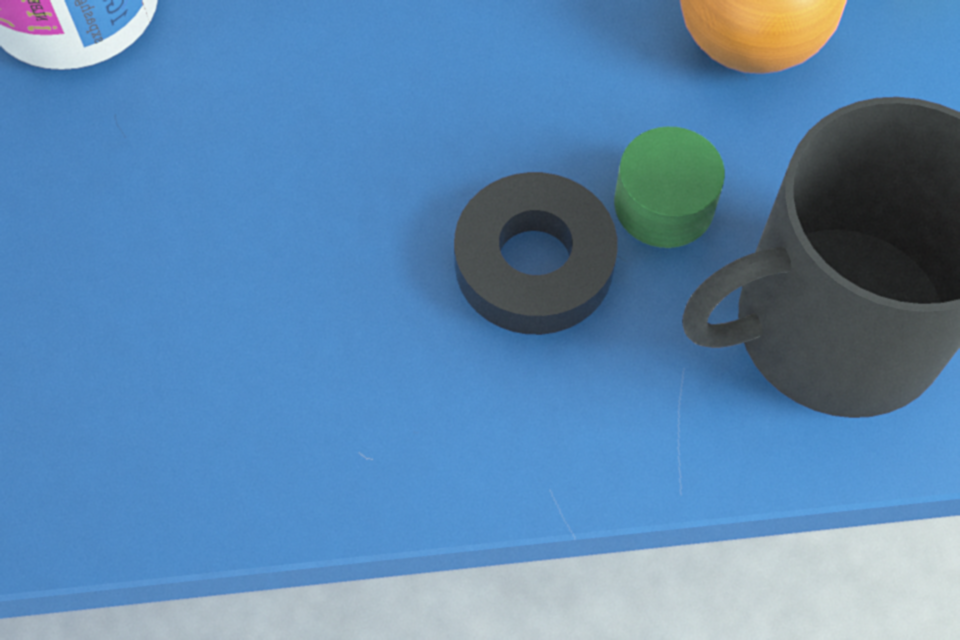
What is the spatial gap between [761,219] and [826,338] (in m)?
0.108

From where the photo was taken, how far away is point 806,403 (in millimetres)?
583

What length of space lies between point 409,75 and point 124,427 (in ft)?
0.697

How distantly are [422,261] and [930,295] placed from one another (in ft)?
0.729

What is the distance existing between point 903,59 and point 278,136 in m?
0.299

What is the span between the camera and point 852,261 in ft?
2.005

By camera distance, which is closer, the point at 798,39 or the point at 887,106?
the point at 887,106

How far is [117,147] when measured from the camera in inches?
25.22

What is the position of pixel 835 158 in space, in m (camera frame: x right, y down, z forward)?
(0.143, -0.065, 0.559)

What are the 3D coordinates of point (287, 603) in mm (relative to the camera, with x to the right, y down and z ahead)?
(-208, 306, 1499)

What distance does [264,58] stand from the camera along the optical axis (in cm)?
66.2

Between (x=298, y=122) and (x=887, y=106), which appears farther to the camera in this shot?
(x=298, y=122)

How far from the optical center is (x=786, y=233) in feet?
1.687

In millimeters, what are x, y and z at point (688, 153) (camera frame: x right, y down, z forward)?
(91, -73, 605)

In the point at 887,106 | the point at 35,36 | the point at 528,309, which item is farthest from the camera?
the point at 35,36

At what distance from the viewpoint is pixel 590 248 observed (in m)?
0.597

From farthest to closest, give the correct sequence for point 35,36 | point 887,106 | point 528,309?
point 35,36, point 528,309, point 887,106

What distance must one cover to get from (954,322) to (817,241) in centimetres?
11.9

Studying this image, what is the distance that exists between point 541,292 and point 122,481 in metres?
0.190

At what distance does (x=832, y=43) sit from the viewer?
66.7 cm

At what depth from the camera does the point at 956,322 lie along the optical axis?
505mm

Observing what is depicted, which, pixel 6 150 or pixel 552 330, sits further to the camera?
pixel 6 150

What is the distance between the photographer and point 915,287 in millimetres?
606
